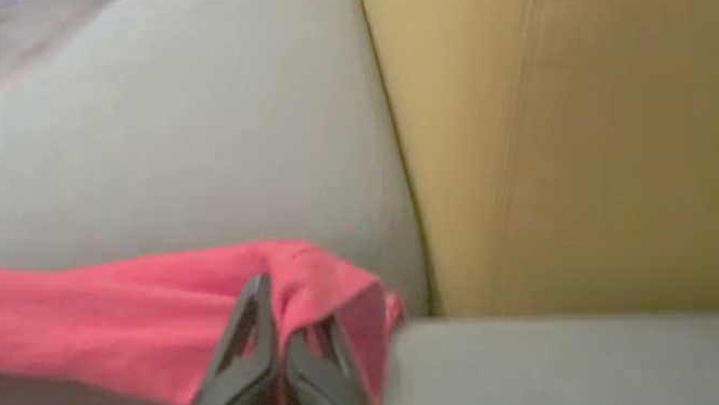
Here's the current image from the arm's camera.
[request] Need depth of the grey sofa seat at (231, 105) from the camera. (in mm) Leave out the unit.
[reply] 598
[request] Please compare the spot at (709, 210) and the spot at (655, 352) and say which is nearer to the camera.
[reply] spot at (655, 352)
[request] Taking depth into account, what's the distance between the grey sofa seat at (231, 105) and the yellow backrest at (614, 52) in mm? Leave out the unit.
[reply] 402
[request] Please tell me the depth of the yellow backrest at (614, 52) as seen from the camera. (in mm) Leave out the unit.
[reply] 304
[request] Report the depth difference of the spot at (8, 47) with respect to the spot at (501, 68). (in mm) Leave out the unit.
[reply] 1910
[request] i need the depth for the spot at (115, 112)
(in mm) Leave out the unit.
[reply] 594
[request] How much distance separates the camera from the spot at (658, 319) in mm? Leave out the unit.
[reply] 348
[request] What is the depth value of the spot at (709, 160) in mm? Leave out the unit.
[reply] 335
